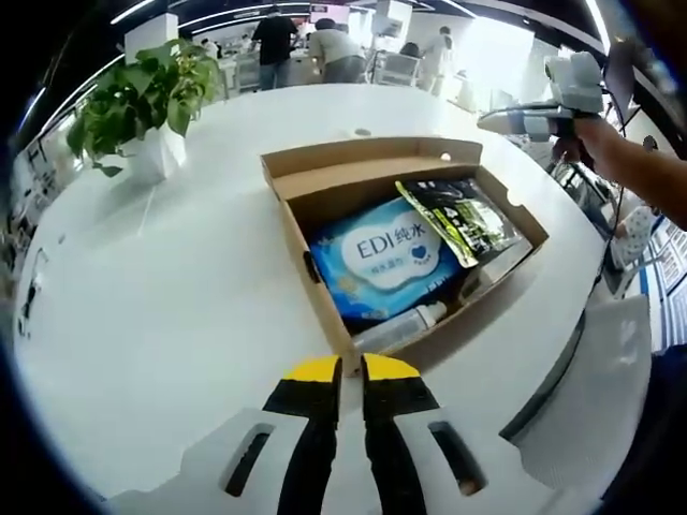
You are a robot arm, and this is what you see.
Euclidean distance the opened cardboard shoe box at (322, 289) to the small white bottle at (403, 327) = 4 inches
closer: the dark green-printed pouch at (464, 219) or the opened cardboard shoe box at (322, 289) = The opened cardboard shoe box
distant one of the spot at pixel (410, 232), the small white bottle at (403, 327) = The spot at pixel (410, 232)
